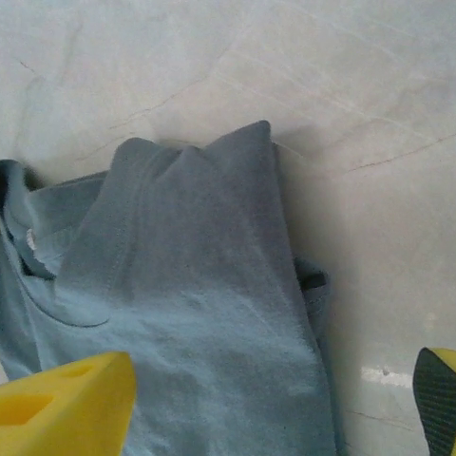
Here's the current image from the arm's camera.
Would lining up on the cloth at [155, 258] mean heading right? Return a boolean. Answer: false
